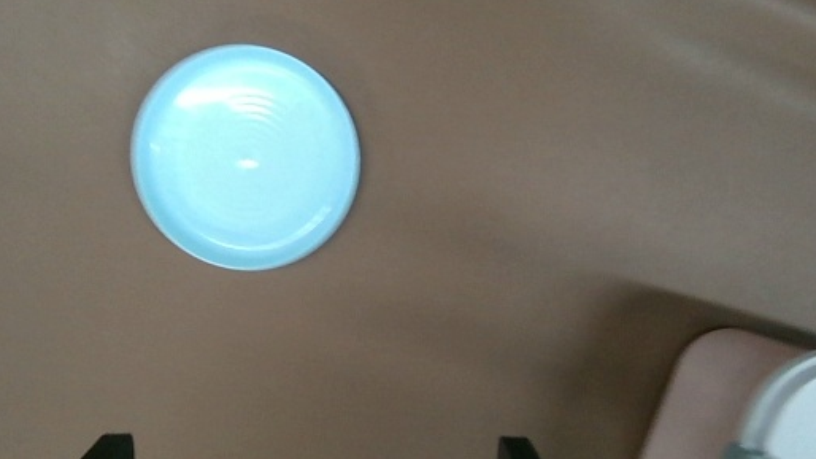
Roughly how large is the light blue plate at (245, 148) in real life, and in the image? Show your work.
Physical size ≈ 18.7 cm
Edge pixels: (132, 157), (359, 157)
Size in pixels = 359 - 132 = 227 px
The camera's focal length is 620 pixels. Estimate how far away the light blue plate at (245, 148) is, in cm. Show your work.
Distance from the camera = focal length * physical size / size in pixels = 620 * 18.7 / 227 = 51.1 cm
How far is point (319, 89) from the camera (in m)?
0.51
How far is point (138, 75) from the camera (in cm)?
51.3
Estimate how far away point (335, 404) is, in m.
0.56
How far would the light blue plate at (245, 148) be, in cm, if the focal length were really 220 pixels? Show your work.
Distance from the camera = focal length * physical size / size in pixels = 220 * 18.7 / 227 = 18.1 cm
